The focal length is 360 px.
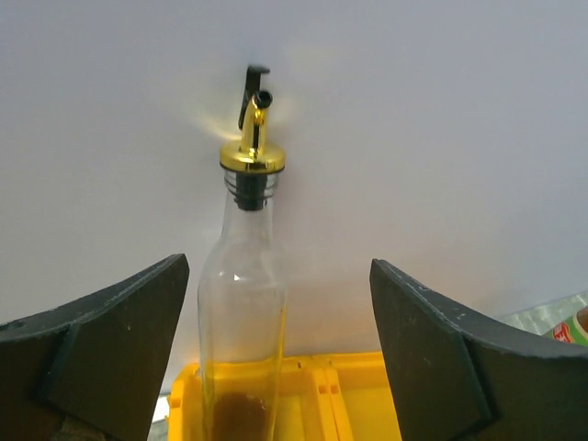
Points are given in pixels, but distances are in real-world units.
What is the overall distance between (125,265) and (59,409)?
0.544 feet

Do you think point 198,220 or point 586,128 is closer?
point 198,220

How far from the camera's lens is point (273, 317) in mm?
308

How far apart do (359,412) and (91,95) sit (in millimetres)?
341

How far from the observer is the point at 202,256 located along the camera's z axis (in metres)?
0.24

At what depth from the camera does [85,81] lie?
0.15 m

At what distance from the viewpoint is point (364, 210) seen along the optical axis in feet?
0.85

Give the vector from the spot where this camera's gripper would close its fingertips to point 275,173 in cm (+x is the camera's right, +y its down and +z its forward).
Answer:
(-0.3, -4.3, 3.5)

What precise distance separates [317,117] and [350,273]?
0.15m

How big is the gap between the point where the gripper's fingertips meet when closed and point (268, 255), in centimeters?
11.3

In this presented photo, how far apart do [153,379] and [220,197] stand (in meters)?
0.12

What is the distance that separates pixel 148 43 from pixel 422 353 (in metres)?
0.15

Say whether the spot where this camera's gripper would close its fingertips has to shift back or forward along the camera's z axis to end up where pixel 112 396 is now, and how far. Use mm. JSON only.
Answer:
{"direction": "back", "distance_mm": 59}

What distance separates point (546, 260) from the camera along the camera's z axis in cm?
39.2

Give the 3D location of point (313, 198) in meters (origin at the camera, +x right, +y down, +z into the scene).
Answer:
(0.014, -0.016, 0.236)

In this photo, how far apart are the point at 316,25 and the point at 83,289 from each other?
205mm

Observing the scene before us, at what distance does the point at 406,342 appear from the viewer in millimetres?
103

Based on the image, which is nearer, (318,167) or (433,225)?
(318,167)

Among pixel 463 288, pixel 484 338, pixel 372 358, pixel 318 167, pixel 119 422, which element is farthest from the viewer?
pixel 463 288

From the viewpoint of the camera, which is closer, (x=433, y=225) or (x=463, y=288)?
(x=433, y=225)

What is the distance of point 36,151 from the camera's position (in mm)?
159

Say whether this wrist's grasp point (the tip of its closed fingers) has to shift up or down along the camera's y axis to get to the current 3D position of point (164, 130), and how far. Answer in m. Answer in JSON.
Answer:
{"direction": "up", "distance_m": 0.062}

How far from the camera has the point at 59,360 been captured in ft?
0.23

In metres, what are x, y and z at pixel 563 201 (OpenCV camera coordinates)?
(0.249, -0.019, 0.326)

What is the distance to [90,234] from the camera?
0.651ft

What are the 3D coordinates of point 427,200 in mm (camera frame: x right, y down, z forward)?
(103, -17, 273)

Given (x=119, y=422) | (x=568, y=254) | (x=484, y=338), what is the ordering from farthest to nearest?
1. (x=568, y=254)
2. (x=119, y=422)
3. (x=484, y=338)
